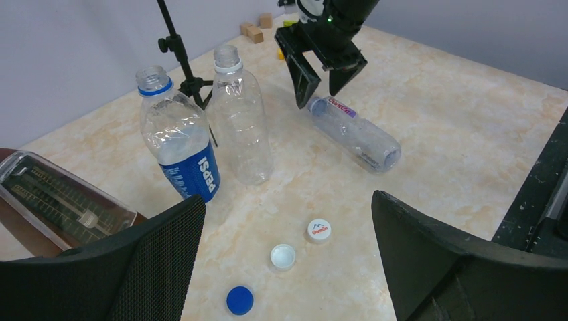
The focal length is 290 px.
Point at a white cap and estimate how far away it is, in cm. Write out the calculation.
Location: (318, 227)
Edge pixels: (307, 231), (331, 231)
Size in the image = 331 - 307 = 24 px
Real size ≈ 3.2 cm
Distance from the camera = focal length × real size / size in the image = 290 × 3.2 / 24 = 38.7 cm
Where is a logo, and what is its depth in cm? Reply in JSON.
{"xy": [203, 164], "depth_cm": 32.7}
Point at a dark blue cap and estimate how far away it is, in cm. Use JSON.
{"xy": [239, 297], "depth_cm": 33.6}
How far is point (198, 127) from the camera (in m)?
0.300
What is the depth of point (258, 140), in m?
0.395
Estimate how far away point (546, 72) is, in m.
0.595
